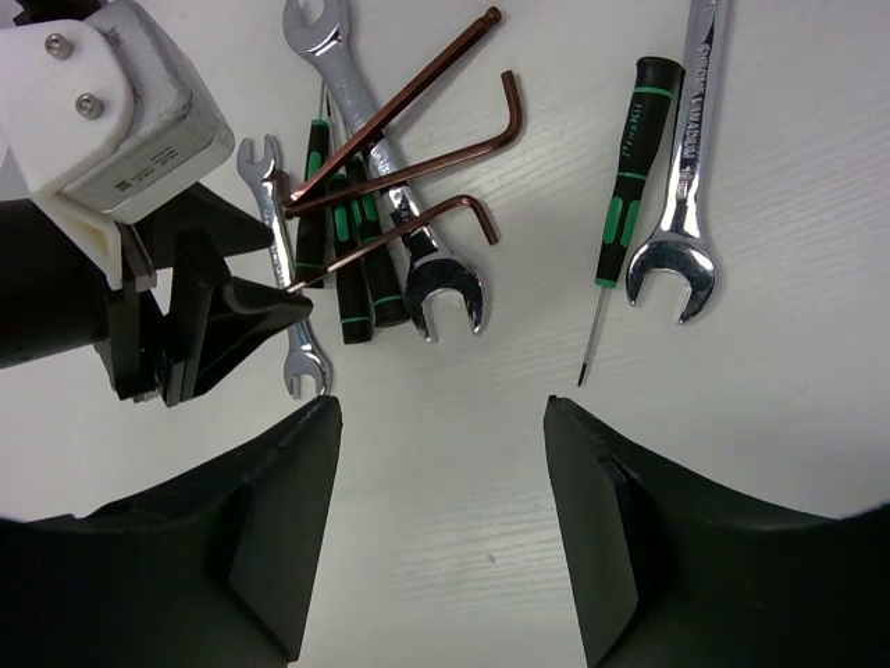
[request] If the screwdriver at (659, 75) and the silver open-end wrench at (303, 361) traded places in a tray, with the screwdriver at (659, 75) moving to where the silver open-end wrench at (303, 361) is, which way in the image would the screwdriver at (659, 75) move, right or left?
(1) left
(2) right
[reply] 1
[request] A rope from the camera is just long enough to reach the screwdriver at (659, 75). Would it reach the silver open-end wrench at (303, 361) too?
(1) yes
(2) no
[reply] 2
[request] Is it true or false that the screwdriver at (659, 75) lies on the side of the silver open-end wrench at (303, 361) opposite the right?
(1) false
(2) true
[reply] 1
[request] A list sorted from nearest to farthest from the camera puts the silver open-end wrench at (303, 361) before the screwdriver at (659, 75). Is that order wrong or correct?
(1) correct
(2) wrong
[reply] 2
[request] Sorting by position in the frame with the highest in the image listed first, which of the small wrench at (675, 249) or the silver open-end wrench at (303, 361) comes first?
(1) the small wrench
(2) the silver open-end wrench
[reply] 1
